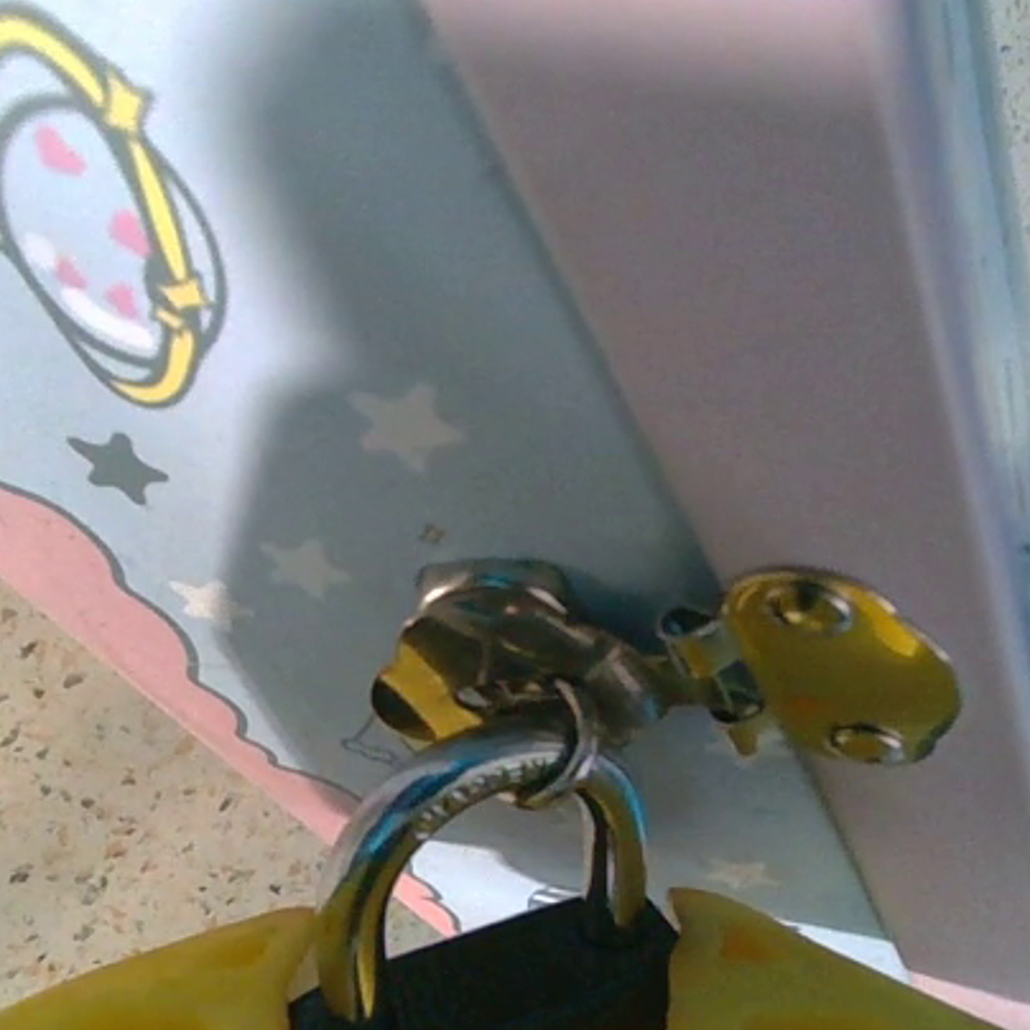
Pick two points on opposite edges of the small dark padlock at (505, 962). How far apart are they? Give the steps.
Real size ≈ 2.7 cm
Endpoints: (317, 962), (666, 962)
Size in the image = 666 − 317 = 349 px
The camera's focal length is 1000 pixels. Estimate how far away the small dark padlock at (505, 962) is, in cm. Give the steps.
Distance = focal length × real size / size in the image = 1000 × 2.7 / 349 = 7.7 cm
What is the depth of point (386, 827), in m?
0.069
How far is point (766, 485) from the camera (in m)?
0.055
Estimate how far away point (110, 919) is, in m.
0.159
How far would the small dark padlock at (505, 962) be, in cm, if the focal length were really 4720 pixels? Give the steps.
Distance = focal length × real size / size in the image = 4720 × 2.7 / 349 = 36.5 cm
